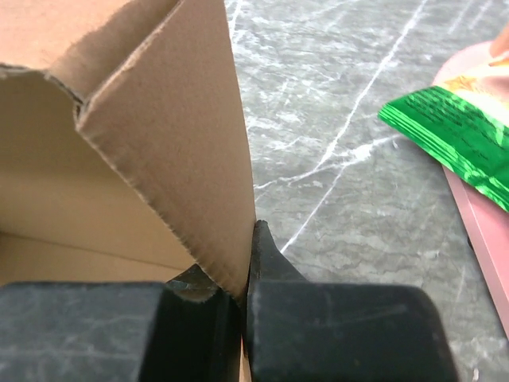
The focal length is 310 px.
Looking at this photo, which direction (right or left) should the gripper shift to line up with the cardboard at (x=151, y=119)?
Left
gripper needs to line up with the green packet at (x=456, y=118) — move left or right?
Right
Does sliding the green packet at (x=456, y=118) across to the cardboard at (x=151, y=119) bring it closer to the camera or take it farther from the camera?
Closer
